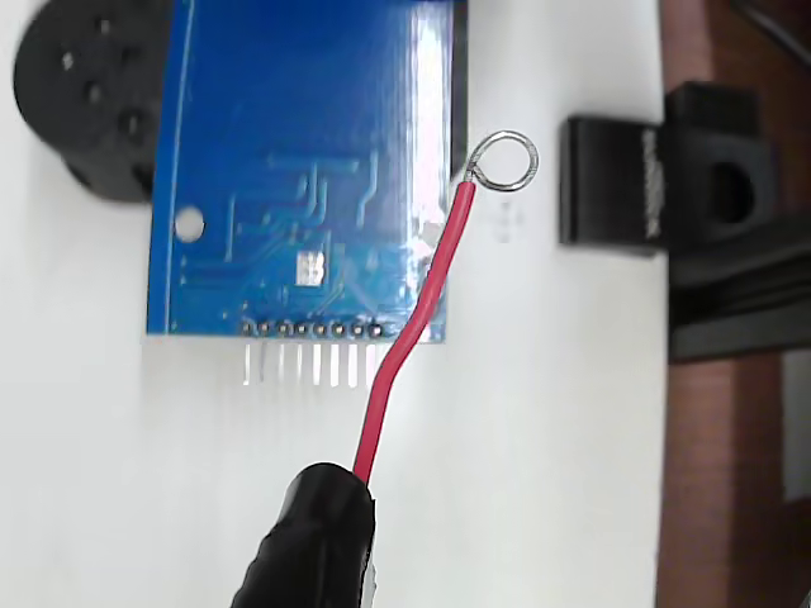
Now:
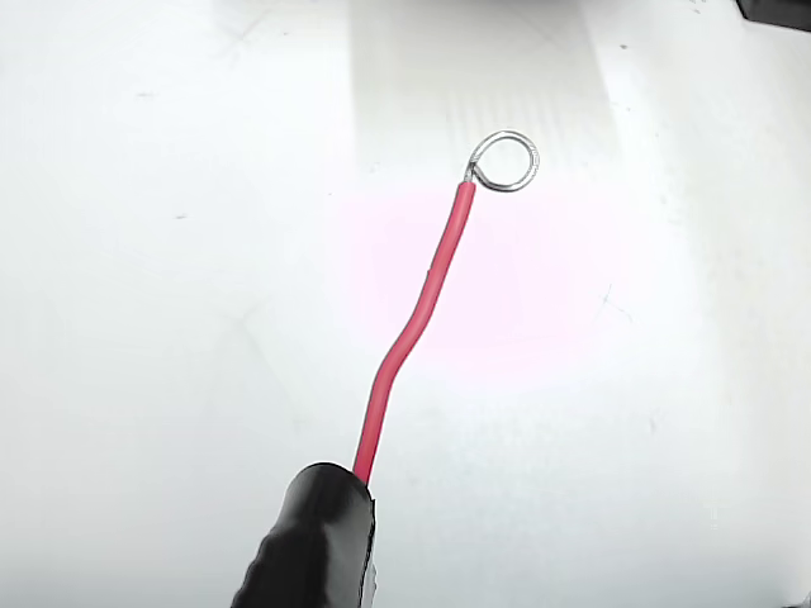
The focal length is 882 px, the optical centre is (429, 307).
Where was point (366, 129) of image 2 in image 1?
[148, 377]
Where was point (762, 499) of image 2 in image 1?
out of view
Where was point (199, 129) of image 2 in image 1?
[12, 358]
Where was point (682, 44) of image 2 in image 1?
[480, 271]
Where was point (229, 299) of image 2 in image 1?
[46, 528]
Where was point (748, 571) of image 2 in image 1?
out of view
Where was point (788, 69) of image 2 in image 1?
[598, 299]
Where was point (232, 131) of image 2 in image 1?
[38, 364]
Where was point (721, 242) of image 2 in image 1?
[453, 511]
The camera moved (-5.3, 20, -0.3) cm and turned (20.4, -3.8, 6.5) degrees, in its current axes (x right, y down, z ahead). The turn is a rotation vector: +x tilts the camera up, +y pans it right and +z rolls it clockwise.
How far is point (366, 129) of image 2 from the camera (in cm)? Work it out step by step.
In image 1: (148, 377)
Lens distortion: too large to triangulate
Depth by eye ≈ 28.4 cm
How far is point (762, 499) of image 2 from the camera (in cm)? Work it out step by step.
In image 1: out of view, so can't triangulate
Depth by eye ≈ 23.6 cm
